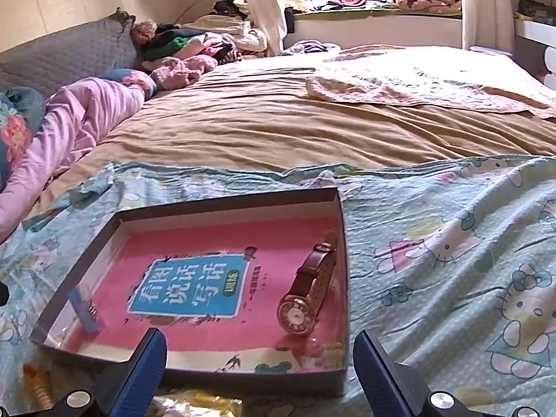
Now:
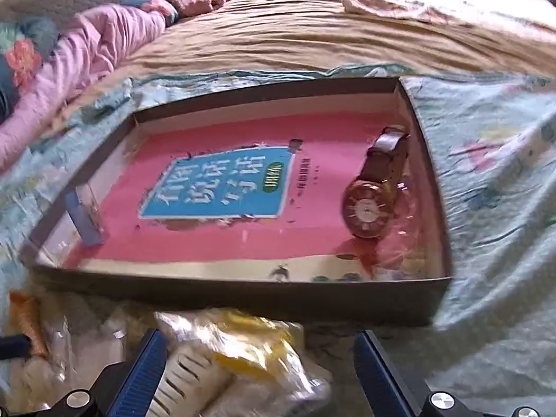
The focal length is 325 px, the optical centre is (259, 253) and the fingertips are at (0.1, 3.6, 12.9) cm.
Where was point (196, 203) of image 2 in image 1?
[172, 303]
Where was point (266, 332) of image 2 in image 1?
[222, 405]
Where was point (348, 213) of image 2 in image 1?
[282, 318]
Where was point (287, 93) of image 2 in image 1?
[246, 203]
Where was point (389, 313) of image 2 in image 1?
[309, 390]
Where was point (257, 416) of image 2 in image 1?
out of view
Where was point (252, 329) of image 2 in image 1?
[213, 404]
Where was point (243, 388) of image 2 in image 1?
out of view
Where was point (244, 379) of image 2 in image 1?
out of view
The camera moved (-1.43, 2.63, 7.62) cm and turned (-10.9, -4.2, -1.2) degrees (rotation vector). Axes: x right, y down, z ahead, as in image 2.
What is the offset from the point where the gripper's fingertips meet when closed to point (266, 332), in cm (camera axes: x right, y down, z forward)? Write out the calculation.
Match in image 1: (222, 405)
Lens distortion: too large to triangulate
Estimated depth ≈ 14.0 cm
Right of the camera = (x − centre x) × depth ÷ focal length = (266 − 259) × 14.0 ÷ 325 = 0.3 cm
Down from the camera = (y − centre y) × depth ÷ focal length = (332 − 253) × 14.0 ÷ 325 = 3.4 cm
From the fingertips = (right, down, depth) − fingertips = (0.3, 3.4, 14.0) − (0.1, 3.6, 12.9) = (0.2, -0.2, 1.1) cm
Between the fingers? maybe
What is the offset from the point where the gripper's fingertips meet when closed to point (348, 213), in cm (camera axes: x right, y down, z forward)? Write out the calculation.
Match in image 1: (282, 318)
Lens distortion: small
Without the rotation = (282, 318) rotated by (10.9, 4.2, 1.2) degrees = (305, 256)
Shift in x = 305 − 348 = -43 px
Pixels from centre = 305 − 259 = 46 px
Depth = (focal length × move right − pixels from centre × move ahead) ÷ shift = (325 × (-1.43) − 46 × 7.62) ÷ (-43) = (-464.75 − 350.52) ÷ (-43) = -815.27 ÷ (-43) = 19.0 cm
Right of the camera = (x − centre x) × depth ÷ focal length = (348 − 259) × 19.0 ÷ 325 = 5.2 cm
Down from the camera = (y − centre y) × depth ÷ focal length = (213 − 253) × 19.0 ÷ 325 = -2.3 cm
From the fingertips = (right, down, depth) − fingertips = (5.2, -2.3, 19.0) − (0.1, 3.6, 12.9) = (5.1, -5.9, 6.1) cm
Between the fingers? no
